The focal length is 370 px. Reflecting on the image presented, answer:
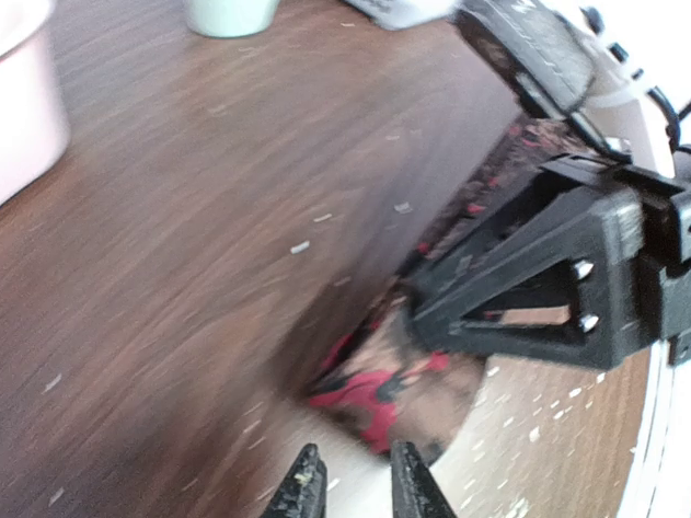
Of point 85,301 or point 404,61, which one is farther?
point 404,61

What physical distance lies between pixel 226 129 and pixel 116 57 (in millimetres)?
111

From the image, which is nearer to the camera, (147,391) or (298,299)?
(147,391)

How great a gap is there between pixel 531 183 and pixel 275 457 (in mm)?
153

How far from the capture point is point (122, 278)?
0.469ft

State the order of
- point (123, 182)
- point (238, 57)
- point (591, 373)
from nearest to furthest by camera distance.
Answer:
point (123, 182)
point (591, 373)
point (238, 57)

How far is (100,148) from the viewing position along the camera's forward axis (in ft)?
0.541

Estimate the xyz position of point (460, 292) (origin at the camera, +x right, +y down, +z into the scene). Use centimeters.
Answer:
(3.9, 1.1, 12.1)

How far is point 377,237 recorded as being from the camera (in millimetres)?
193

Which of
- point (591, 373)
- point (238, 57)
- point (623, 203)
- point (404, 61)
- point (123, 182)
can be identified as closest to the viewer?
point (623, 203)

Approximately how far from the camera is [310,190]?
19.3 centimetres

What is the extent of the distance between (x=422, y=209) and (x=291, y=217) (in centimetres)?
7.8

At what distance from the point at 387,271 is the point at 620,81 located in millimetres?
136

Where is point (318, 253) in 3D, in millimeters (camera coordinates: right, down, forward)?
(-13, -3, 178)

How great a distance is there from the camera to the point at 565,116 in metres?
0.101

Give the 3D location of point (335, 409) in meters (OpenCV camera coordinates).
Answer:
(-0.004, 0.055, 0.129)

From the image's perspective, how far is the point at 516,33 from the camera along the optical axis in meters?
0.089

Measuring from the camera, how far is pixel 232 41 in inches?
9.08

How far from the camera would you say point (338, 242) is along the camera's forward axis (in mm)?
184

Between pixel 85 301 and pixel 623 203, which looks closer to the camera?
pixel 623 203

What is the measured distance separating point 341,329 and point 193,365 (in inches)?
2.65

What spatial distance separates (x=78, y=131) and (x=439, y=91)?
263mm

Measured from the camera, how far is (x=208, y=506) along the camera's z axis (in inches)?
4.54
